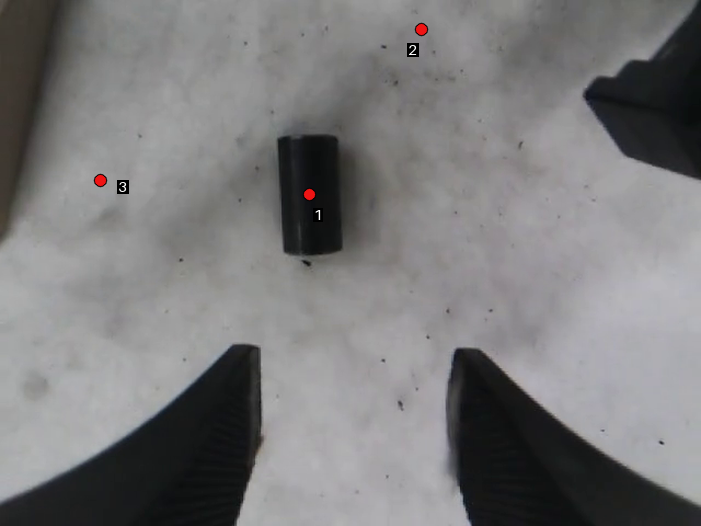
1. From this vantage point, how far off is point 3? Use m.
0.154m
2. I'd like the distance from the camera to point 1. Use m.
0.146m
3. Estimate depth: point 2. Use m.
0.159m
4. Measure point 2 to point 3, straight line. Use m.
0.102m
